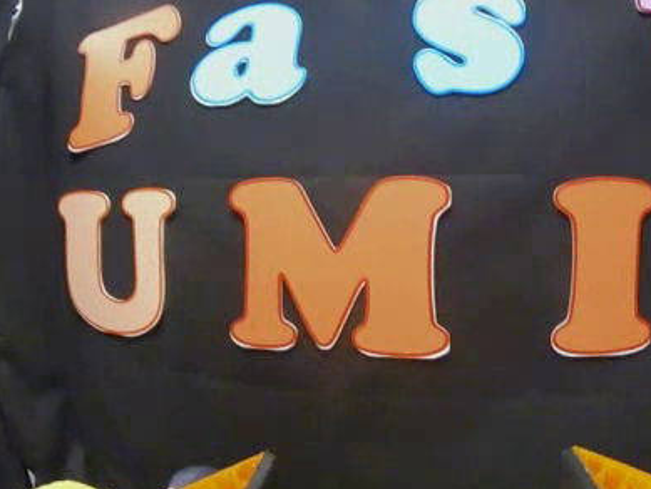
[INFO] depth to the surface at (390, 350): 0.809 meters.
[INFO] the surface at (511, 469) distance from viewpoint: 0.735 meters.
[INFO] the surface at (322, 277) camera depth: 0.852 meters.
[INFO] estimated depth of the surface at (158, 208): 0.968 meters.
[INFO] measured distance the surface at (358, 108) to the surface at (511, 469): 0.693 meters.
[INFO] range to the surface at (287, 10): 0.913 meters.
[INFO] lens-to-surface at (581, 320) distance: 0.720 meters.
